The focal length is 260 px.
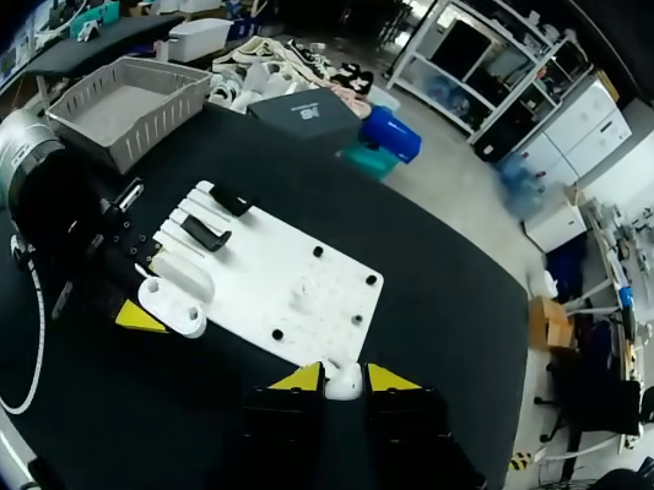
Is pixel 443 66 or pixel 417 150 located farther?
pixel 443 66

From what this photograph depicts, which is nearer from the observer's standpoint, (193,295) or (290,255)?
(193,295)

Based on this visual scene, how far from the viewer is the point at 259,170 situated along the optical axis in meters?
0.390

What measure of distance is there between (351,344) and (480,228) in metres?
1.956

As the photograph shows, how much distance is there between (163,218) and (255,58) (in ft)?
2.988

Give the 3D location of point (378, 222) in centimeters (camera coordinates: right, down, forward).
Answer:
(8.3, -3.7, 41.4)

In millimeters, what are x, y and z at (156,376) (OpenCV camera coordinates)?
(-194, 140, 214)

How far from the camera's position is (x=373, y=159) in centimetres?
122.9

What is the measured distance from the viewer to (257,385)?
0.248 metres

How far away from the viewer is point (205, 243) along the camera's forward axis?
28.4 cm

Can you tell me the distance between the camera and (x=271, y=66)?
2.659ft

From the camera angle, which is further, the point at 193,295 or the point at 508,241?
the point at 508,241

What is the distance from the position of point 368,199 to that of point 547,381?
2.260 metres

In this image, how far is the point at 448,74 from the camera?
211.5cm

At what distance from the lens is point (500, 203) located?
84.84 inches

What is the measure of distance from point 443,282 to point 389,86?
2.912 meters

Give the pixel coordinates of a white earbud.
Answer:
(342, 384)

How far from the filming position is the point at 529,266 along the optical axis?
1861mm

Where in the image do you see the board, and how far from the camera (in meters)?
(264, 276), 0.305 meters
